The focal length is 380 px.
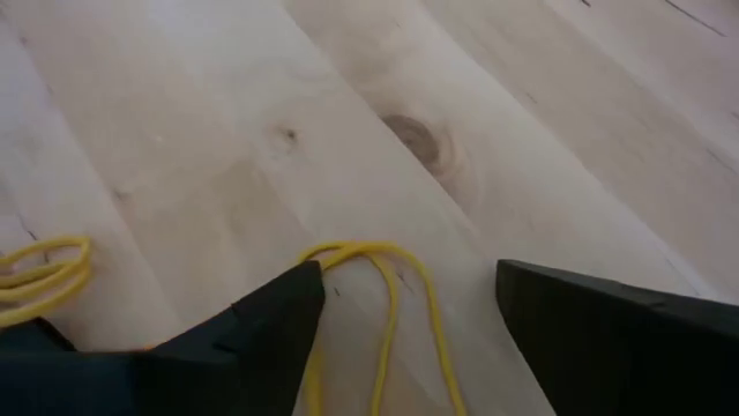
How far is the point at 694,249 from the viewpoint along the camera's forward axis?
11.5 cm

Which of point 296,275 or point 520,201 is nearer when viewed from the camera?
point 296,275

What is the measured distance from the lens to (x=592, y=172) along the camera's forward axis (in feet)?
0.403

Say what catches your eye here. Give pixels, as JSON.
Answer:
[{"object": "yellow band", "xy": [393, 301]}]

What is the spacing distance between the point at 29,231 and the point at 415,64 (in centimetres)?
13.4

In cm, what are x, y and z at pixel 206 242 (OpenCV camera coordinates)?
(-5.0, 0.9, 11.1)

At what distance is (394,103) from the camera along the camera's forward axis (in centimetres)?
12.9

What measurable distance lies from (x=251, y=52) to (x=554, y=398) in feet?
0.457

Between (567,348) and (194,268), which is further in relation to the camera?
(194,268)

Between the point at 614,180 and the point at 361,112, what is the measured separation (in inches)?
3.41

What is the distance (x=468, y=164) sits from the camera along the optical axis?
0.401 feet

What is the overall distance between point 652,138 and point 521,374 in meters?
0.094

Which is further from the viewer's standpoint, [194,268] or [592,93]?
[592,93]

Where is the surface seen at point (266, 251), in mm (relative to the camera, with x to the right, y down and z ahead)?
(-31, 12, 111)

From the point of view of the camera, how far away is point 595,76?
5.35 inches

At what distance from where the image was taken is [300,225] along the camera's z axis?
114 mm

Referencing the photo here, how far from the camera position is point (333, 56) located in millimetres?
135

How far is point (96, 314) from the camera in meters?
0.104
